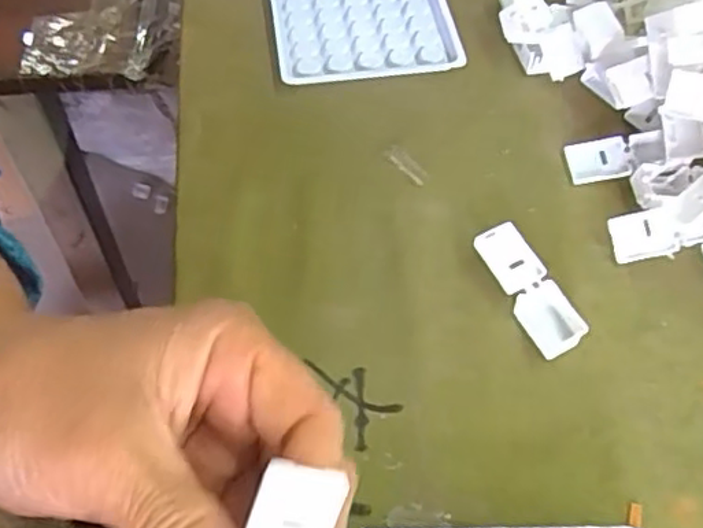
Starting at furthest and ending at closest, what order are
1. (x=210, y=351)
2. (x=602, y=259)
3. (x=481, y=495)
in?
(x=602, y=259), (x=481, y=495), (x=210, y=351)

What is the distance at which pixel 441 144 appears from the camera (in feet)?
1.180

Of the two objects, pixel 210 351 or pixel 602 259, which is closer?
pixel 210 351

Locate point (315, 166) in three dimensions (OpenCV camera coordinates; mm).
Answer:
(-16, -46, 354)

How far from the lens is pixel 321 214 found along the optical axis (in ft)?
1.122

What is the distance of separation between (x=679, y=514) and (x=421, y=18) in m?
0.255

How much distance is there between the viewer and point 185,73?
376 millimetres

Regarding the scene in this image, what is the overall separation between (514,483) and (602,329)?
7.2cm

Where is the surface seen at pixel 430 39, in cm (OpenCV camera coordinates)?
(4.2, -11.8, 38.8)

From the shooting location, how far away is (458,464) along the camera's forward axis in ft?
0.968

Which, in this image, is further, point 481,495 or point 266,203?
point 266,203

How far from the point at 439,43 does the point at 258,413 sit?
9.35 inches

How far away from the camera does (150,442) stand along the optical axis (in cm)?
20.6

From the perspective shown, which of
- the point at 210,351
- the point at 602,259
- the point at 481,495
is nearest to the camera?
the point at 210,351

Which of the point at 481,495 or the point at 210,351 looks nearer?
the point at 210,351

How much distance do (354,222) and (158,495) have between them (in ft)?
0.545

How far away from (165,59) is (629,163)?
27.1 cm

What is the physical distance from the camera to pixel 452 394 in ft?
1.008

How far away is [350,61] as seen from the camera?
38.1 cm

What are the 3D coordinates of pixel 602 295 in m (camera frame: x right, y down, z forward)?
(0.105, 0.012, 0.326)

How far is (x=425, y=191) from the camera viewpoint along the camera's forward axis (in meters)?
0.350

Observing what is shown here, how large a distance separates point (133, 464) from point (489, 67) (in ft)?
0.886

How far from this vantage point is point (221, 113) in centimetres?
36.4
